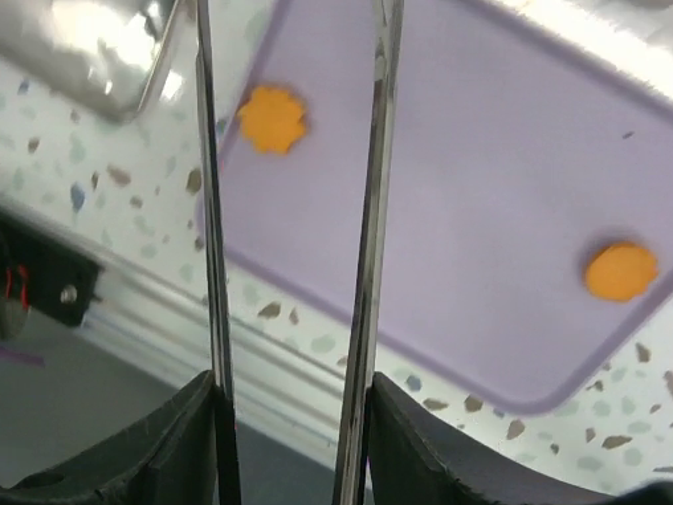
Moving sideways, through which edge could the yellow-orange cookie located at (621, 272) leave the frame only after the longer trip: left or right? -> left
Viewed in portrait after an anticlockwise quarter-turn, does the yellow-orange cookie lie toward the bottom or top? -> top
